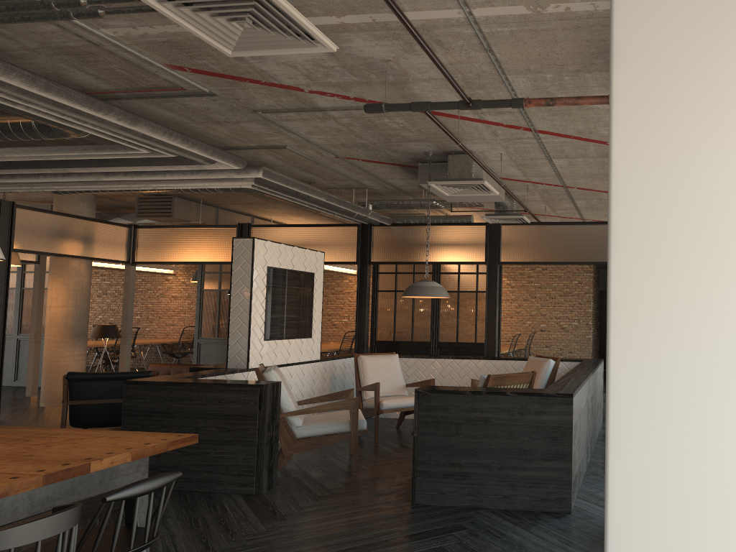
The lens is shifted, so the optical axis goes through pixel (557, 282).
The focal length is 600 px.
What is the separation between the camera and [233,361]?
5840 mm

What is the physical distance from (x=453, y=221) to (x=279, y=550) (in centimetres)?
656

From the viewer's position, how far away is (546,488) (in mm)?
4195

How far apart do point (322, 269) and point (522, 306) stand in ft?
21.7

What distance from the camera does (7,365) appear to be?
35.6 feet

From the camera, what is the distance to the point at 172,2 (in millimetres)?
2613

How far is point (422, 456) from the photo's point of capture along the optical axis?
4328mm

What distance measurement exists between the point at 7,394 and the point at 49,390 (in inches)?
84.9

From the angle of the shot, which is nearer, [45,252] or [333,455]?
[333,455]

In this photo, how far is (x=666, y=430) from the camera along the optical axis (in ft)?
2.66

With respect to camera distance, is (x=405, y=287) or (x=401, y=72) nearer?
(x=401, y=72)

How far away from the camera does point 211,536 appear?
364cm

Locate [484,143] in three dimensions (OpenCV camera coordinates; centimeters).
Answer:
(-74, -139, 601)

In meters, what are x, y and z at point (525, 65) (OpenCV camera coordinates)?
(-0.23, -1.50, 4.13)

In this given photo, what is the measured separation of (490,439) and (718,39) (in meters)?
3.80

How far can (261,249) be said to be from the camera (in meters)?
6.01

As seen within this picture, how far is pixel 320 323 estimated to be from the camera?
7.13 metres

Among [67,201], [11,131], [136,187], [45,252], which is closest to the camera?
[11,131]

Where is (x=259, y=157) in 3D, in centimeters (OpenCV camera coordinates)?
(-331, -139, 665)

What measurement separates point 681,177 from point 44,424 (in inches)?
361

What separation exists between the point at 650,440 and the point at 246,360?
5947 millimetres

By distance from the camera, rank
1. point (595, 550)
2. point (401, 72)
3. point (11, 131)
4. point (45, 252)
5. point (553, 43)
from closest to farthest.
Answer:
point (595, 550)
point (553, 43)
point (401, 72)
point (11, 131)
point (45, 252)

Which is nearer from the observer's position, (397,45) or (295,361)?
(397,45)
